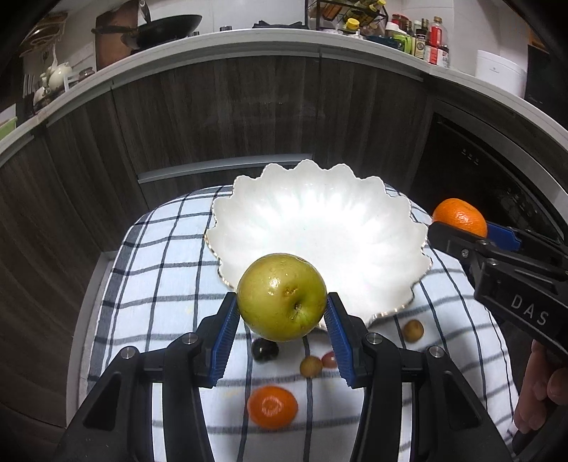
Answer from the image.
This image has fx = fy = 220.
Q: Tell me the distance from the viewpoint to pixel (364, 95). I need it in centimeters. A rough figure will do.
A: Roughly 50 cm from the viewpoint.
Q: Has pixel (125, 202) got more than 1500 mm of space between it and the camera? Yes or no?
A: no
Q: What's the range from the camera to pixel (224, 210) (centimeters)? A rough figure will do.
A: It's 28 cm away.
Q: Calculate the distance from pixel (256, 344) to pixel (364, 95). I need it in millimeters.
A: The distance is about 665 mm.
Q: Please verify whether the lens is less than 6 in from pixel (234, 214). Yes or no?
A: no
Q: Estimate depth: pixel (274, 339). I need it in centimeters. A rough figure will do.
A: About 10 cm from the camera.
